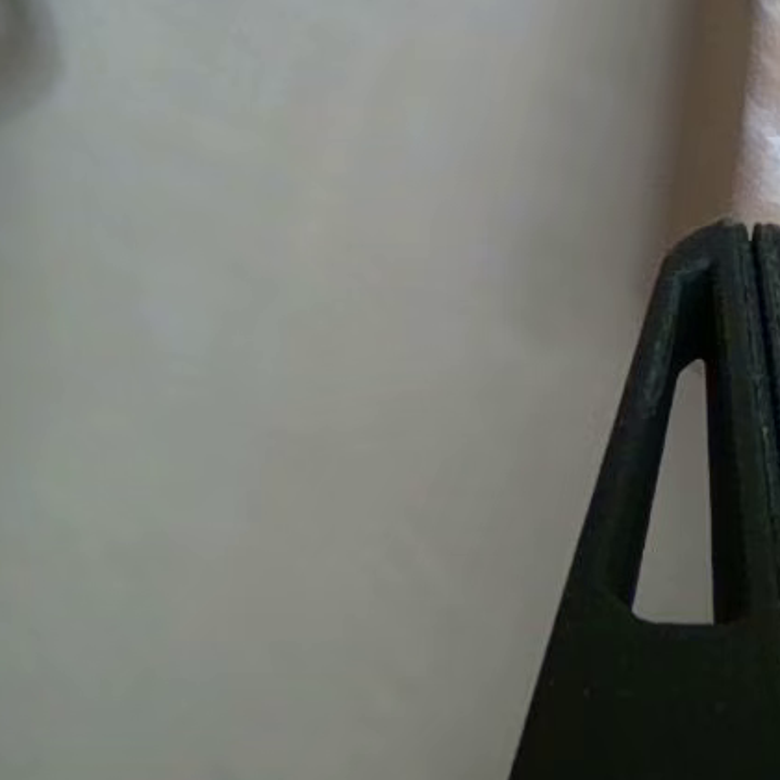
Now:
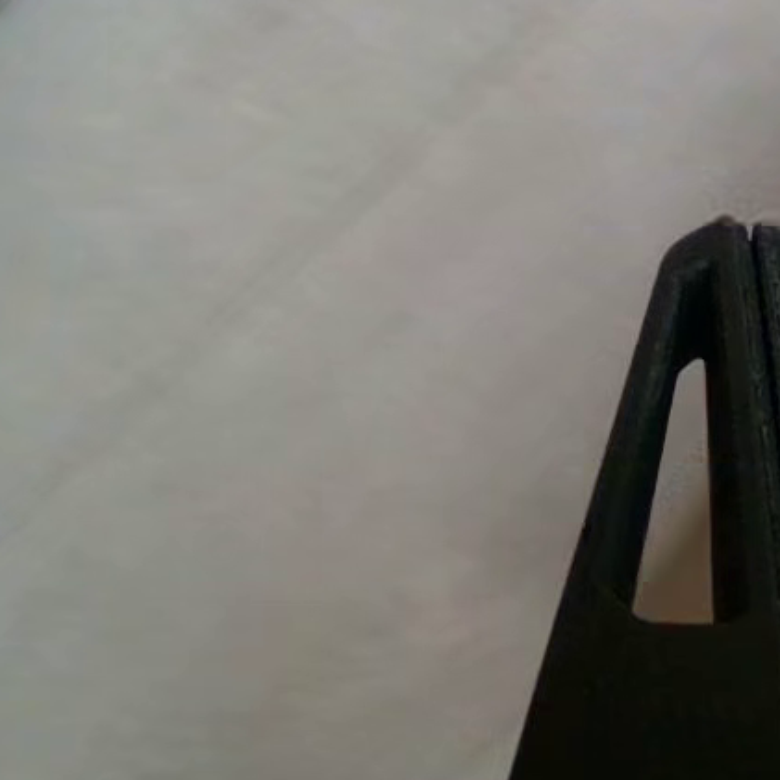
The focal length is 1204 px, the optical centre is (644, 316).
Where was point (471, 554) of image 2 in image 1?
[515, 325]
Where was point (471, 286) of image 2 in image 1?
[429, 127]
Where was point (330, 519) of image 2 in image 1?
[407, 339]
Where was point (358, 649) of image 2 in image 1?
[468, 432]
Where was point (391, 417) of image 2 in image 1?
[417, 245]
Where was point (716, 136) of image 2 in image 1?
out of view
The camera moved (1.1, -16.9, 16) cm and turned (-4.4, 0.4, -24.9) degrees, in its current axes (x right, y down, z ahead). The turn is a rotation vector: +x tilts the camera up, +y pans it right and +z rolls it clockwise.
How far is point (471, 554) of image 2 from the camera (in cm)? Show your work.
Match in image 1: (515, 325)
Lens distortion: small
Corrected for the turn = (515, 325) rotated by (4.4, -0.4, 24.9) degrees = (534, 178)
Disparity in y = 178 − 554 = -376 px
Pixels from centre = 178 − 316 = -138 px
Depth = (focal length × move down − pixels from centre × move ahead) / disparity = (1204 × (-16.9) − (-138) × 16) / (-376) = (-20347.6 − (-2208)) / (-376) = -18139.6 / (-376) = 48.2 cm
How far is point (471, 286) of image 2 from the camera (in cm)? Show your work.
Match in image 1: (429, 127)
Lens distortion: small
Corrected for the turn = (429, 127) rotated by (4.4, -0.4, 24.9) degrees = (538, -43)
Disparity in y = -43 − 286 = -329 px
Pixels from centre = -43 − 316 = -359 px
Depth = (focal length × move down − pixels from centre × move ahead) / disparity = (1204 × (-16.9) − (-359) × 16) / (-329) = (-20347.6 − (-5744)) / (-329) = -14603.6 / (-329) = 44.4 cm
